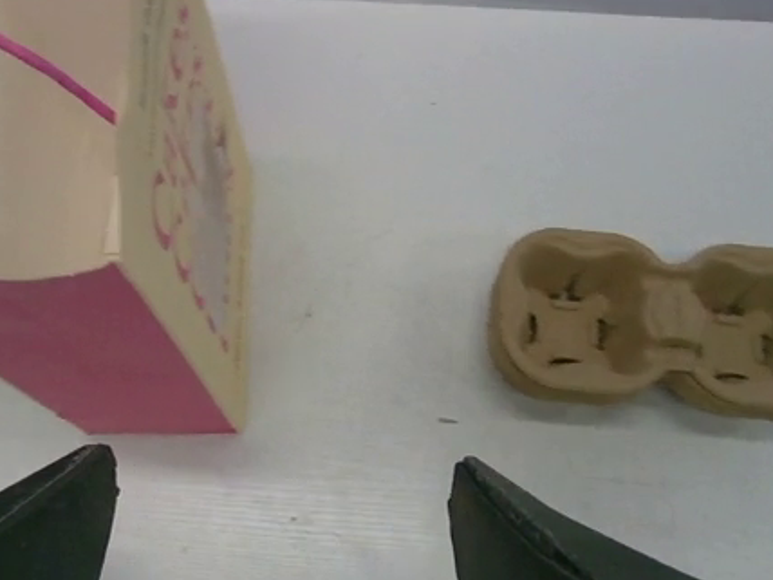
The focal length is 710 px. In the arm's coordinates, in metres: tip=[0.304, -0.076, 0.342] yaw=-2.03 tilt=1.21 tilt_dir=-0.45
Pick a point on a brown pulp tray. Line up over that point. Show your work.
Brown pulp tray: pixel (743, 327)
Going straight down, the gripper lands at: (313, 574)
Error right in the picture ≈ 0.288 m
Error up in the picture ≈ 0.162 m
Picture right, in the arm's axes = (cos(yaw), sin(yaw)) = (cos(-2.03), sin(-2.03)) = (-0.443, -0.896)
Picture up, in the arm's axes = (-sin(yaw), cos(yaw)) = (0.896, -0.443)
Move = error right × picture right + error up × picture up = 0.288 × (-0.443, -0.896) + 0.162 × (0.896, -0.443) = (0.018, -0.330) m
New position = tip + move = (0.304, -0.076) + (0.018, -0.330) = (0.322, -0.406) m
Length of the move = √(0.018² + (-0.330)²) = 0.330 m
Lined up before moving (within 0.02 m)? 0.330 ≥ 0.02, so no
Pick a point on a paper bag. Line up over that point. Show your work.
Paper bag: pixel (51, 215)
Going straight down, the gripper lands at: (313, 574)
Error right in the picture ≈ -0.171 m
Error up in the picture ≈ 0.217 m
Picture right, in the arm's axes = (cos(yaw), sin(yaw)) = (cos(-2.03), sin(-2.03)) = (-0.443, -0.896)
Picture up, in the arm's axes = (-sin(yaw), cos(yaw)) = (0.896, -0.443)
Move = error right × picture right + error up × picture up = -0.171 × (-0.443, -0.896) + 0.217 × (0.896, -0.443) = (0.270, 0.057) m
New position = tip + move = (0.304, -0.076) + (0.270, 0.057) = (0.574, -0.019) m
Length of the move = √(0.270² + 0.057²) = 0.276 m
Lined up before moving (within 0.02 m)? 0.276 ≥ 0.02, so no
